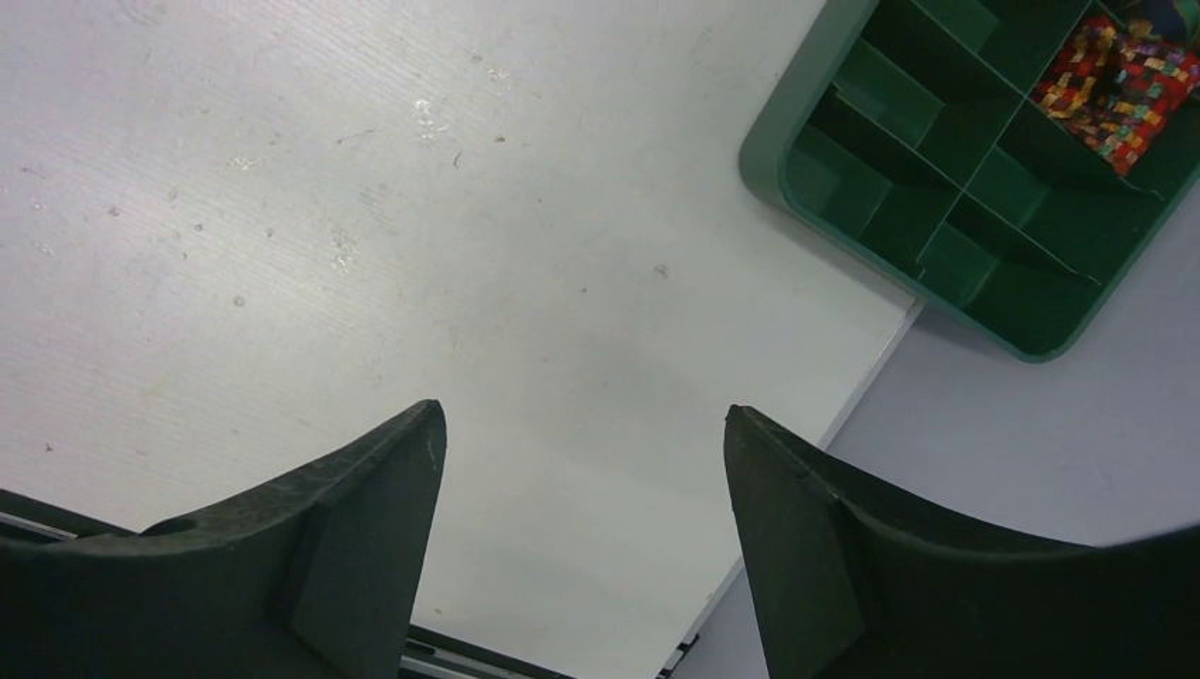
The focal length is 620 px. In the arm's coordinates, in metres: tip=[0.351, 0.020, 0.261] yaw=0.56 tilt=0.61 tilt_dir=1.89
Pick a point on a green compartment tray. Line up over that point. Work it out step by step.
Green compartment tray: at (878, 198)
Spot straight below the gripper: (522, 255)
Gap right in the image ≈ 0.242 m
Gap up in the image ≈ 0.034 m
Image right, in the arm's axes = (cos(yaw), sin(yaw)) = (cos(0.56), sin(0.56)) = (0.847, 0.531)
Image up, in the arm's axes = (-sin(yaw), cos(yaw)) = (-0.531, 0.847)
Move = gap right · image right + gap up · image up = 0.242 · (0.847, 0.531) + 0.034 · (-0.531, 0.847) = (0.187, 0.157) m
New position = tip + move = (0.351, 0.020) + (0.187, 0.157) = (0.538, 0.177) m
Distance to move = √(0.187² + 0.157²) = 0.244 m
Lined up before the move (within 0.02 m)? 0.244 ≥ 0.02, so no
